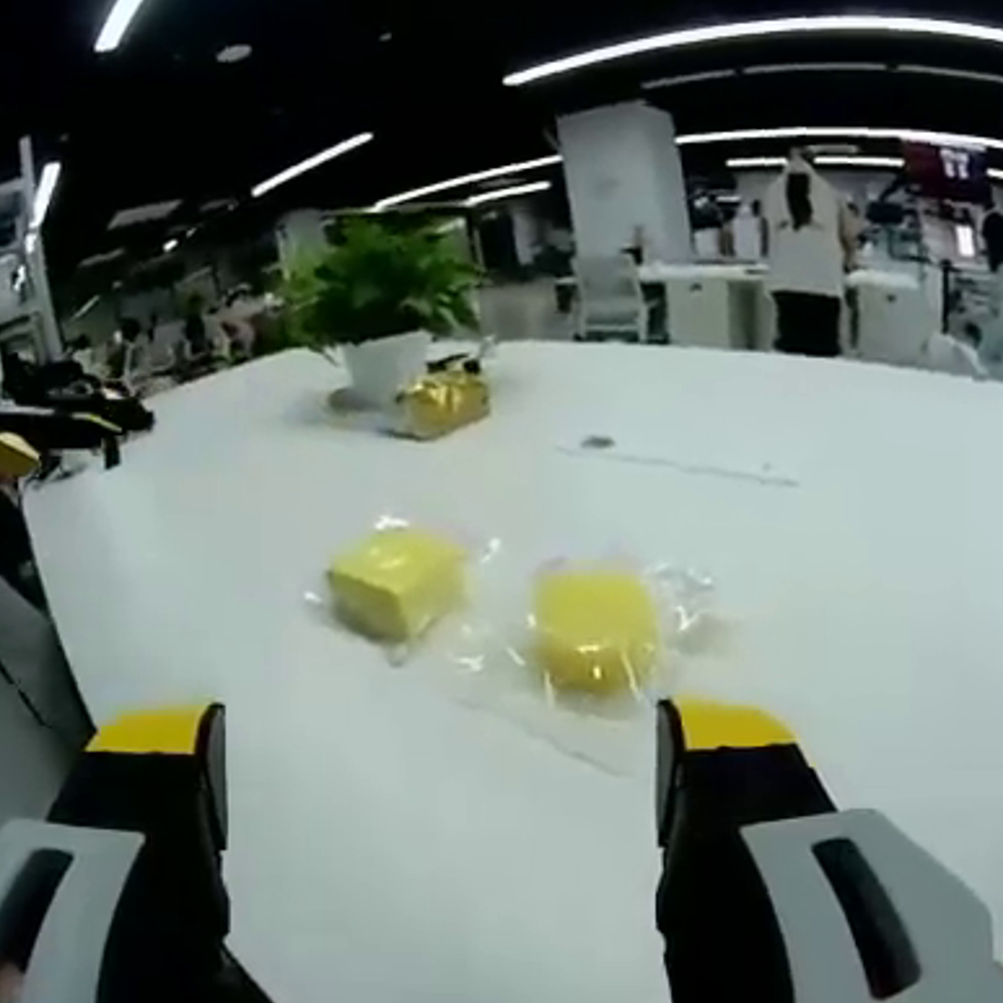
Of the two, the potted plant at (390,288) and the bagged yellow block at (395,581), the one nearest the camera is the bagged yellow block.
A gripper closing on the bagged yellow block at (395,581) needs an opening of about 0.099 m.
